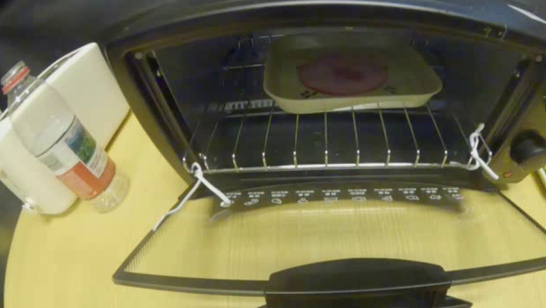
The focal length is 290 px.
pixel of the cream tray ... (399,93)
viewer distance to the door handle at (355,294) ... 0.103 m.
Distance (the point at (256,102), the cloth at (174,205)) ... No cloth visible.
